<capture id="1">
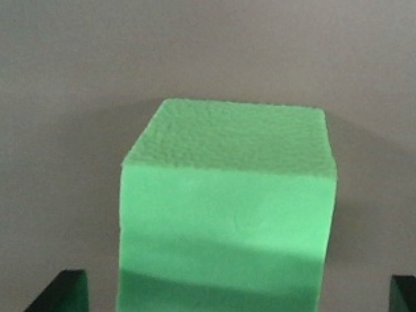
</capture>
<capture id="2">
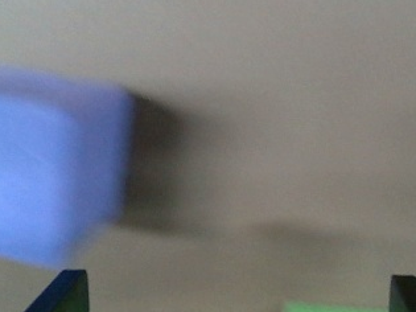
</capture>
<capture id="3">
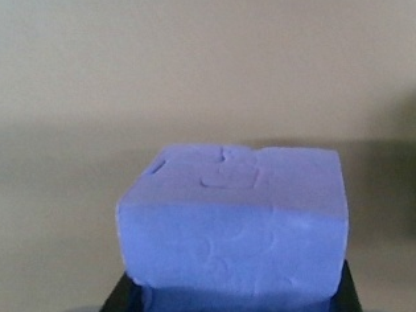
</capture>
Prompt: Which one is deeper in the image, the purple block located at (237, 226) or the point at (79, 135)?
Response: The point at (79, 135) lies farther out.

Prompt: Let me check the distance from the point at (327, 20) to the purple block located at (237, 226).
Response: 11.5 cm or so.

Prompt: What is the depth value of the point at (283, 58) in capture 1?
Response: It's roughly 17.8 cm from the lens.

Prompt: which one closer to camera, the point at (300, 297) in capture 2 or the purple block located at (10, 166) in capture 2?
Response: The purple block located at (10, 166) in capture 2 is closest.

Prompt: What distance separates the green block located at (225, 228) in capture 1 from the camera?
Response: About 13.7 cm from the camera.

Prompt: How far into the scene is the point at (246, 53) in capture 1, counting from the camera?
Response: It's 18.0 cm away.

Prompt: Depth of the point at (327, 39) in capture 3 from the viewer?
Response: Looks like 20.8 cm.

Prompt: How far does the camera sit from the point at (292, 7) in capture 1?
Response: Estimated at 17.0 cm.

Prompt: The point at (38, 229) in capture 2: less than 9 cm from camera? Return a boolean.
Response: False

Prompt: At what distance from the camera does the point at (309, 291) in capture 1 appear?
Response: About 14.0 cm.

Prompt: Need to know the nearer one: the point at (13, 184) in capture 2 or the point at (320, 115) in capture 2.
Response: The point at (13, 184) in capture 2 is closer.

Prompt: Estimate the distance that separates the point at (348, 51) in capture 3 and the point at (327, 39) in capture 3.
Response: 1.1 cm

